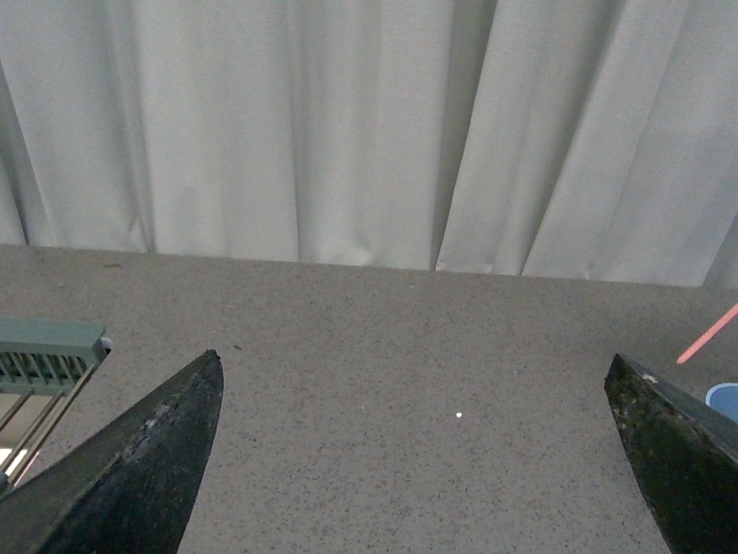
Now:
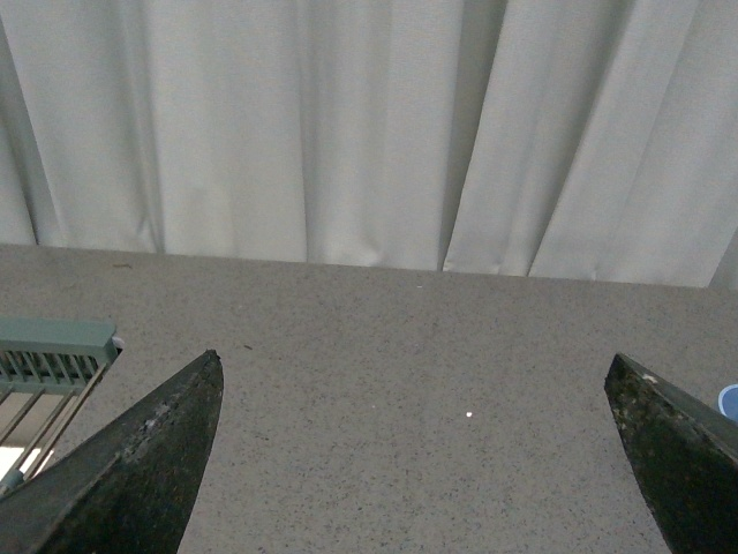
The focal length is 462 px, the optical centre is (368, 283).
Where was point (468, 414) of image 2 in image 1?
[458, 415]
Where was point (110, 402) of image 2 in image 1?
[97, 403]
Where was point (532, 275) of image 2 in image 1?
[525, 274]
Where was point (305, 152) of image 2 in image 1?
[295, 151]
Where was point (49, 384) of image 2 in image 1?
[37, 385]
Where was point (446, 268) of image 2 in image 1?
[439, 267]
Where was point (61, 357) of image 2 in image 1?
[50, 358]
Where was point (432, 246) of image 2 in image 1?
[425, 245]
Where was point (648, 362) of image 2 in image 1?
[640, 362]
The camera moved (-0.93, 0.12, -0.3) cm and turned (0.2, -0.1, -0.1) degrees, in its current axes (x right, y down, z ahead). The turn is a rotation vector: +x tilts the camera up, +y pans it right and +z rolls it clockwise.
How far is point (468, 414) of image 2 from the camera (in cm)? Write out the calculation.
In image 1: (458, 415)
Lens distortion: small
With the camera's turn undone = (458, 415) rotated by (-0.2, 0.1, 0.1) degrees = (459, 417)
Shift in x = 459 - 468 = -9 px, too small to triangulate
Depth ≈ 44.7 cm
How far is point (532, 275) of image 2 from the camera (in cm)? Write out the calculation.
In image 1: (525, 274)
Lens distortion: small
With the camera's turn undone = (525, 274) rotated by (-0.2, 0.1, 0.1) degrees = (526, 276)
Shift in x = 526 - 532 = -6 px, too small to triangulate
Depth ≈ 65.9 cm
